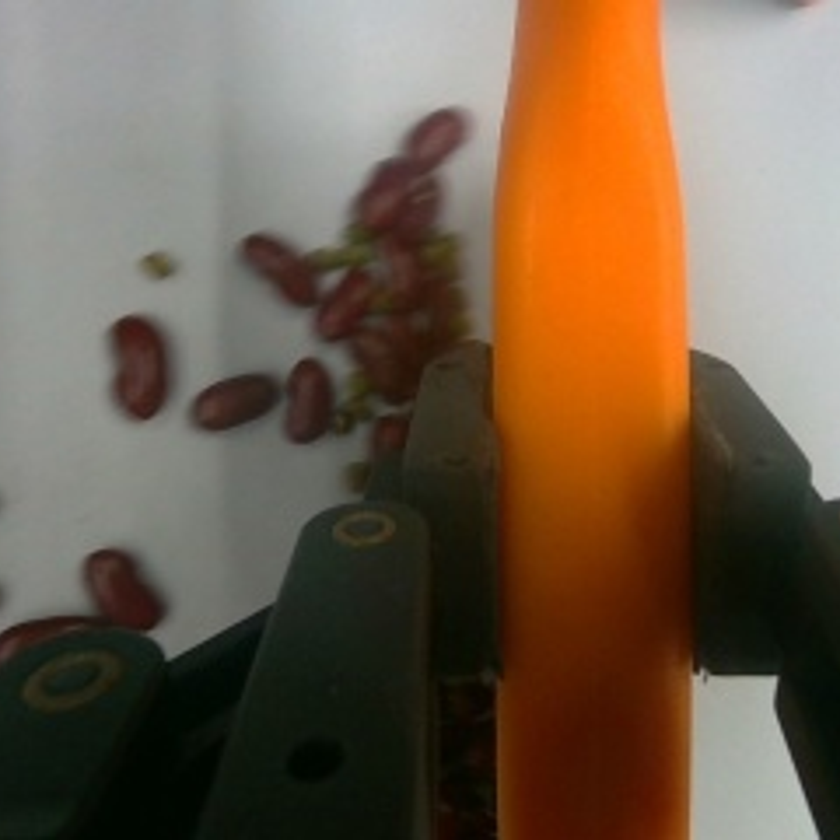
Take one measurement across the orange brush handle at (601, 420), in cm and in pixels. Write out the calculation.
Actual size ≈ 1.7 cm
Edge pixels: (498, 420), (687, 420)
Apparent size = 687 - 498 = 189 px
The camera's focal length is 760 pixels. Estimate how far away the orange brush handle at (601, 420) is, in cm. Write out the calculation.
Depth = focal length × actual size / apparent size = 760 × 1.7 / 189 = 6.8 cm
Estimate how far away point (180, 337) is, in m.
0.129
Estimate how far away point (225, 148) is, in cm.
13.4
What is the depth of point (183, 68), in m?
0.131
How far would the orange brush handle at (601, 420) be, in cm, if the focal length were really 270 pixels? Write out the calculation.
Depth = focal length × actual size / apparent size = 270 × 1.7 / 189 = 2.4 cm
